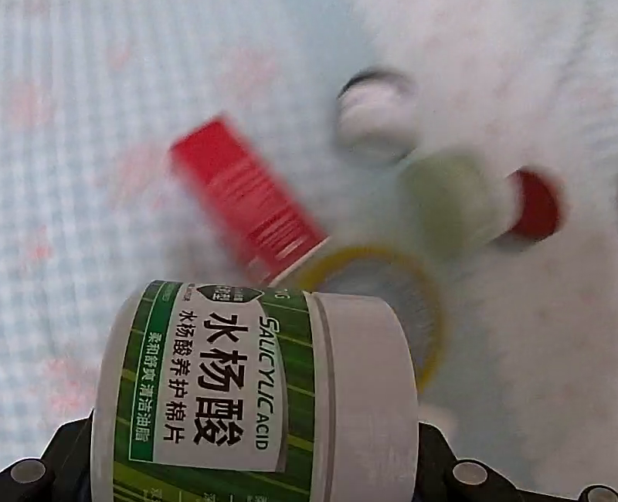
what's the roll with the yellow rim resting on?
The patterned cloth.
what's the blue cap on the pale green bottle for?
The cap is dark red, not blue.
What's the depth of the spot at pixel (613, 100) in this frame? Give it in cm. Answer in JSON.
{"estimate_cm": 43.1}
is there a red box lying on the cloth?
Yes, there is.
depth from camera for the green-labelled salicylic acid jar seen at (242, 438)
Give it in cm. Answer in JSON.
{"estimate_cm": 7.2}
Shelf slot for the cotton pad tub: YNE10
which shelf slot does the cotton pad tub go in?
The cotton pad tub goes in slot YNE10.
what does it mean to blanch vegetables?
Boil briefly, then chill in ice water.
